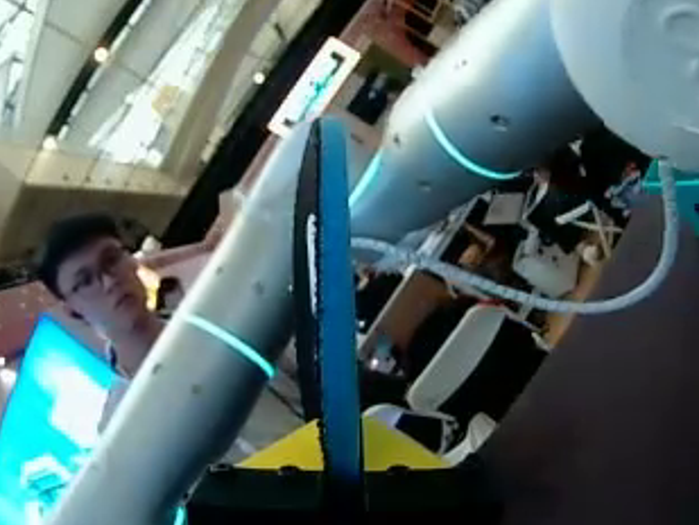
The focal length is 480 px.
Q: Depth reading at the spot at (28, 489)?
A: Looks like 1.24 m.
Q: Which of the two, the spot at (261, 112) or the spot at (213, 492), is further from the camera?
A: My answer is the spot at (261, 112).
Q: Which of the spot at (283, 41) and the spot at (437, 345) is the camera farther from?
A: My answer is the spot at (283, 41).
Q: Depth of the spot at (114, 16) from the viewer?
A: Close to 4.58 m.
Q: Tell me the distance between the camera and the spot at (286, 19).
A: Somewhere near 6.53 m.
